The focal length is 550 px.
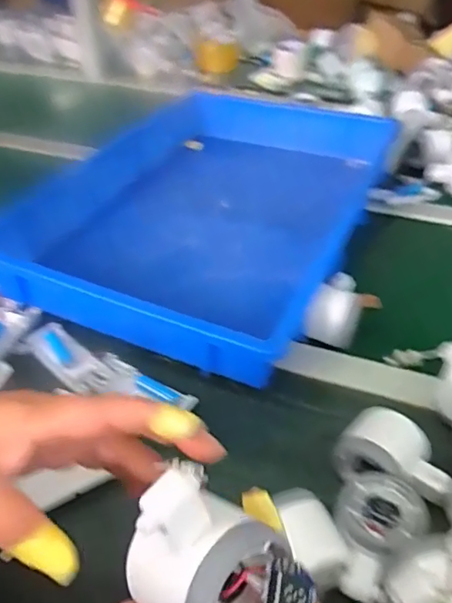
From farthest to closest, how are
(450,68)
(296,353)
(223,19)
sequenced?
(223,19) → (450,68) → (296,353)

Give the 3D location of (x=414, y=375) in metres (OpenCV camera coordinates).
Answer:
(0.186, 0.073, 0.538)

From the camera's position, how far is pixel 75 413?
10.11 inches

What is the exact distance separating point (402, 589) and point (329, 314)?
0.284 meters

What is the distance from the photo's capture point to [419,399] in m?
0.524

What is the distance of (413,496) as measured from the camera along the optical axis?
389 mm

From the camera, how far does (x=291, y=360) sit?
56.3 cm

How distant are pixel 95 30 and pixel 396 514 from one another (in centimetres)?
130.1

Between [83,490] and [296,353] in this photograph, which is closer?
[83,490]

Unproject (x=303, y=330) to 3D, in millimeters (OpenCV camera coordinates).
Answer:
(80, 31, 564)

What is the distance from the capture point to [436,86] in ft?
3.358

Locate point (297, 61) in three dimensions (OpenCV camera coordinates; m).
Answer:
(0.151, -0.505, 1.187)

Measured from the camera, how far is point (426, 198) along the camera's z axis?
0.791 m

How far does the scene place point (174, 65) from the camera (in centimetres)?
121.4

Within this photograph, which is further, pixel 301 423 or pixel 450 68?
pixel 450 68

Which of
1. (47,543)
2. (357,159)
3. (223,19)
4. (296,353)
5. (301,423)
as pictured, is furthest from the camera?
(223,19)

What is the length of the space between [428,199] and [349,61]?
0.521 metres

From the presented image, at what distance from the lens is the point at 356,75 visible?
107.9 cm

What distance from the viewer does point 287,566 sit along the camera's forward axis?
9.03 inches

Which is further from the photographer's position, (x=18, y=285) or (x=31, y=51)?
(x=31, y=51)

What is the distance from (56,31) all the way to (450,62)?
91.7cm

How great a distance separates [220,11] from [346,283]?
3.149ft

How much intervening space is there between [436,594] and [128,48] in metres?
1.315
